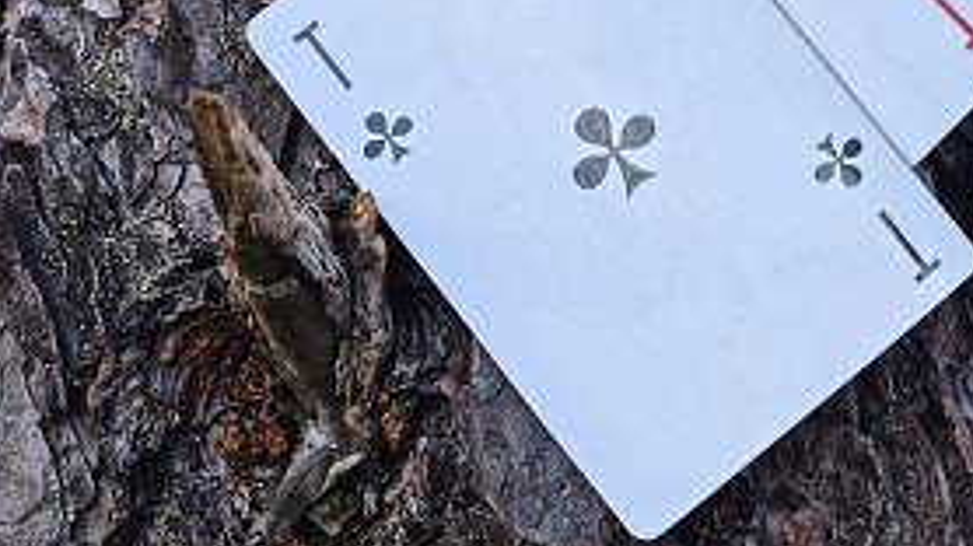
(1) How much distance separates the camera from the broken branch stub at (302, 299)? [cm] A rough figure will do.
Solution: ~30 centimetres
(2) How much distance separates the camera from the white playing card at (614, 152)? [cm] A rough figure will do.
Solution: ~32 centimetres
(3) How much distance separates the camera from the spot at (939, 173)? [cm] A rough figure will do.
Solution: ~32 centimetres
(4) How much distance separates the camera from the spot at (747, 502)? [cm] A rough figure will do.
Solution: ~32 centimetres
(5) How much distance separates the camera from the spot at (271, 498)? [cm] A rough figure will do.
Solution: ~31 centimetres
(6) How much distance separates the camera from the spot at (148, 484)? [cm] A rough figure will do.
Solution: ~32 centimetres
